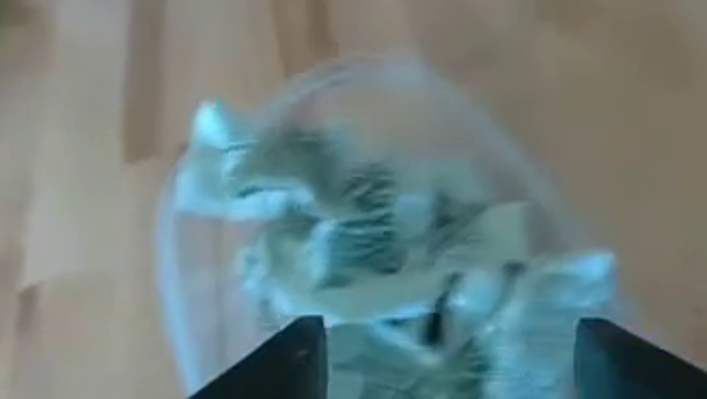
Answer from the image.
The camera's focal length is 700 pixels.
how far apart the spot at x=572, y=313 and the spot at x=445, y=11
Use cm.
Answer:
They're about 16.1 centimetres apart.
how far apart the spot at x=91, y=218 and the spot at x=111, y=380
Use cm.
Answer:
They're about 7.5 centimetres apart.
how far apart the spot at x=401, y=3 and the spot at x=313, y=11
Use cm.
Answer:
They're about 4.0 centimetres apart.
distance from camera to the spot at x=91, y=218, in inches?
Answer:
Looks like 11.2 inches.
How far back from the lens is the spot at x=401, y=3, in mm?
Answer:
287 millimetres.
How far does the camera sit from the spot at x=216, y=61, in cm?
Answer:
It's about 31.0 centimetres away.
